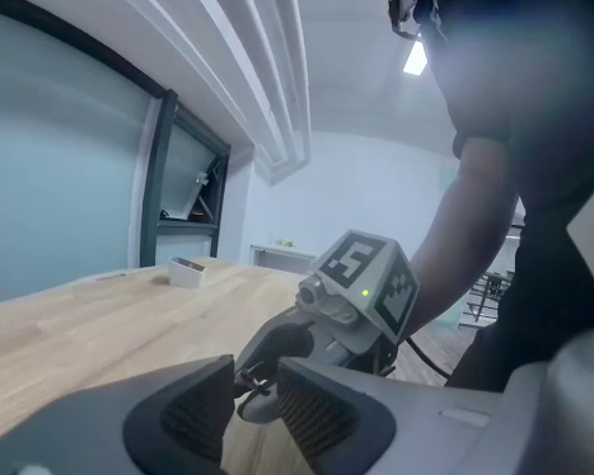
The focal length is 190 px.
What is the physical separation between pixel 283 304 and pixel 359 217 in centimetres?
249.4

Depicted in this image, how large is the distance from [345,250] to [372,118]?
347.5 centimetres

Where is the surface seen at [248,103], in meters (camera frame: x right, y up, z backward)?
(-0.370, 1.199, -1.508)

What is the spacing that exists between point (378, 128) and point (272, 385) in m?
3.528

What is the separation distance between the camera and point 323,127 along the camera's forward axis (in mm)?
2899

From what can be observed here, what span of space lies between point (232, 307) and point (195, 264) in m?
0.264

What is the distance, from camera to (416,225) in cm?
280.7

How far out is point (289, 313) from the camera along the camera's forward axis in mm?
205

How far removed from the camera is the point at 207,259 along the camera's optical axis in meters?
1.110

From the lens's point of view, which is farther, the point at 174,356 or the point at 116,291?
the point at 116,291

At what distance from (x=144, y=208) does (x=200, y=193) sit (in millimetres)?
1011

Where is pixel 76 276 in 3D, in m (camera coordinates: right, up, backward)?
(-1.085, -0.159, -0.554)

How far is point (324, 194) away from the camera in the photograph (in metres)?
2.877

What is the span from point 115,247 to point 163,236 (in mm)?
407

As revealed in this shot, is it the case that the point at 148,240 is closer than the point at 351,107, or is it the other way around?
the point at 148,240

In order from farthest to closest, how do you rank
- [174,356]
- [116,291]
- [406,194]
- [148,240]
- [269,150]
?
1. [406,194]
2. [269,150]
3. [148,240]
4. [116,291]
5. [174,356]

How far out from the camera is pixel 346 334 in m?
0.148

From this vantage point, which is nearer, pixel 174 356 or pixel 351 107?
pixel 174 356

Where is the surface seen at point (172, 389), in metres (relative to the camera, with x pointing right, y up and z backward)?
(-0.046, -0.059, -0.050)

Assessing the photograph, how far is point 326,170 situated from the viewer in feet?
9.463

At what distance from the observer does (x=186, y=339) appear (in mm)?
289

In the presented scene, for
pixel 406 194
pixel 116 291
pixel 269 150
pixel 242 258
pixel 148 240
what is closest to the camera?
pixel 116 291

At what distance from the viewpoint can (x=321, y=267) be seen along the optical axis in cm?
19.5
